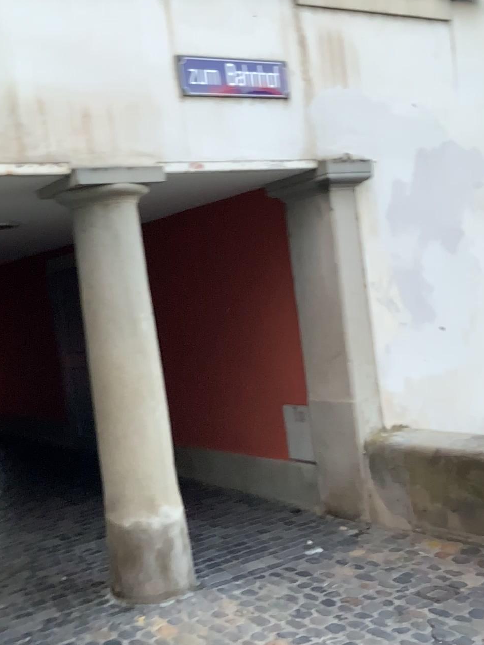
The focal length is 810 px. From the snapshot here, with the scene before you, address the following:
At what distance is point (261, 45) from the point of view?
480 centimetres

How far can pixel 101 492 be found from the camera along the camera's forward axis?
4.21 metres

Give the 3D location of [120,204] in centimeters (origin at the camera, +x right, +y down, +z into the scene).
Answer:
(-62, -60, 415)

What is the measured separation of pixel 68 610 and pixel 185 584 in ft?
2.01

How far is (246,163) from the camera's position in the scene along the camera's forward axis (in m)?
4.67

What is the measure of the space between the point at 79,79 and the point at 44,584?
2.71 m

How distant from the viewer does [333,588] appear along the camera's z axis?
4076 millimetres

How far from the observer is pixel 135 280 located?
4.19 m

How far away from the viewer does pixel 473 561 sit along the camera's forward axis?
4.22m

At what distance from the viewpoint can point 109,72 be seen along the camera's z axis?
4.14 m

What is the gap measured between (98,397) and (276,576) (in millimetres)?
1344

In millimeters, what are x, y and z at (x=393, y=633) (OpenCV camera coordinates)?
(653, 1337, 3492)

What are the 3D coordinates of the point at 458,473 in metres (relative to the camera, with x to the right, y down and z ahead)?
(1.19, 0.84, 4.51)

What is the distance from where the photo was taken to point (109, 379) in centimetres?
411

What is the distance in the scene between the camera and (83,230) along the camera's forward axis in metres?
4.17
